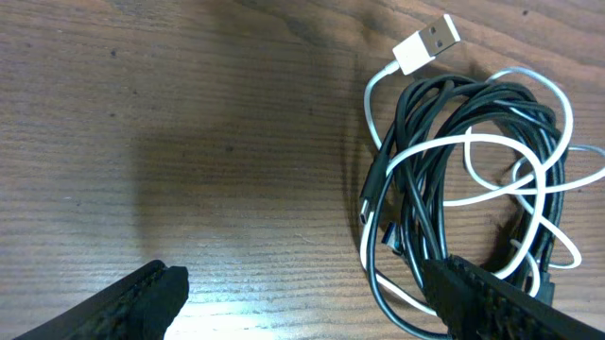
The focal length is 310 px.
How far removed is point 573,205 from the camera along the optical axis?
0.22 m

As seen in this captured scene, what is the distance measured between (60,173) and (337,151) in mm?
129

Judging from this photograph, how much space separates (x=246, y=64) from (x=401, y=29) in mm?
96

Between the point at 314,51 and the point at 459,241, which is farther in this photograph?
the point at 459,241

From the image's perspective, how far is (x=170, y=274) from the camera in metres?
0.10

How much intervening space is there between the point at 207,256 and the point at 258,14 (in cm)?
12.4

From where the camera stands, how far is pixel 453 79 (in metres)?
0.16

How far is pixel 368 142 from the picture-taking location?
173 millimetres

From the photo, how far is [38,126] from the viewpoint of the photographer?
0.420 ft

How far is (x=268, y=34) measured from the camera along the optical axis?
0.16m

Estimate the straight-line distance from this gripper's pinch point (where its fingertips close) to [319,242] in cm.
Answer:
6.8

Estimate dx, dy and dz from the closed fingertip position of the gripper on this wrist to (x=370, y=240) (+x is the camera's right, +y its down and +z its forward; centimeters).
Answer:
(3.2, 0.0, 5.3)

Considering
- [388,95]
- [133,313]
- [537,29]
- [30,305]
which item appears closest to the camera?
[133,313]

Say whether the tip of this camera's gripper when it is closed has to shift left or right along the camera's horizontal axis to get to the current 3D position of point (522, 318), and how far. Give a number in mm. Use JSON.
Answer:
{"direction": "right", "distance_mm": 46}

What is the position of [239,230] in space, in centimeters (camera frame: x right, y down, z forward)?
(-3.2, 3.0, 15.1)

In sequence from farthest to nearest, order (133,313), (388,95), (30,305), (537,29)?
(537,29) → (388,95) → (30,305) → (133,313)

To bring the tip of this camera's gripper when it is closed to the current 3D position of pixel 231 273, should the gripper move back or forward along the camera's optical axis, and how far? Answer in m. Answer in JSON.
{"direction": "forward", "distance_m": 0.054}

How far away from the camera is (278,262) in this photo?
0.511ft

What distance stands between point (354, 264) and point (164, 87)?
0.435 feet

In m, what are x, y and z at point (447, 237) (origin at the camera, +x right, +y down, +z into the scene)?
(0.087, 0.041, 0.187)

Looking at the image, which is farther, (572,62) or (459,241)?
(572,62)

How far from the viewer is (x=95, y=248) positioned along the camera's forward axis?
133mm

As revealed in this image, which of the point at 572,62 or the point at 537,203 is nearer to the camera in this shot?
the point at 537,203

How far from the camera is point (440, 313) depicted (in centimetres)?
9.1

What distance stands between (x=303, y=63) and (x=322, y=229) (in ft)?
0.29

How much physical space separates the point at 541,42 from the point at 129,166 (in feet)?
0.90

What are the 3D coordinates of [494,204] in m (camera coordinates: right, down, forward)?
(0.124, 0.022, 0.198)
